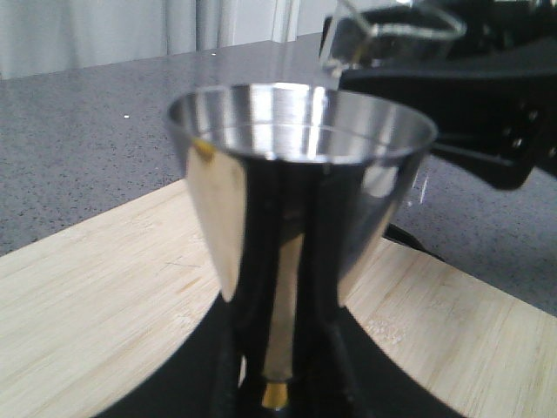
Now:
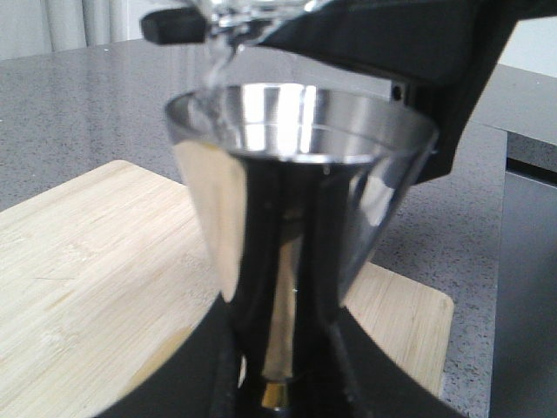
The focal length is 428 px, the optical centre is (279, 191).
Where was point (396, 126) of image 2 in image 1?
moved
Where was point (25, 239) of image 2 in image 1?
[156, 225]
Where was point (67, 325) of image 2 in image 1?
[196, 309]
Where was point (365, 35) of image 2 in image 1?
moved
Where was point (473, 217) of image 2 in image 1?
out of view
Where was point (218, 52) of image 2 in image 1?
moved
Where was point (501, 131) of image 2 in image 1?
out of view
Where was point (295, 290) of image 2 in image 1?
moved
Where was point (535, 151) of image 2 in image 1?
out of view
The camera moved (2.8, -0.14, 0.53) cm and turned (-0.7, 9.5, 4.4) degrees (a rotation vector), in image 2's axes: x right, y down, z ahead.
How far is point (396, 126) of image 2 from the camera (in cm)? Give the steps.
Same point in image 1: it moved, so can't triangulate
Depth by eye ≈ 10.9 cm
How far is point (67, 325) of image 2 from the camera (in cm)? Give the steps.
Same point in image 1: (196, 309)
Lens distortion: small
Corrected for the turn = (196, 309) rotated by (0.7, -9.5, -4.4) degrees = (129, 318)
Shift in x = 129 - 67 = 62 px
Pixels from centre = 129 - 279 = -150 px
Depth = (focal length × move right - pixels from centre × move ahead) / shift = (428 × 2.8 - (-150) × 0.53) / 62 = (1198.4 - (-79.5)) / 62 = 1277.9 / 62 = 20.6 cm
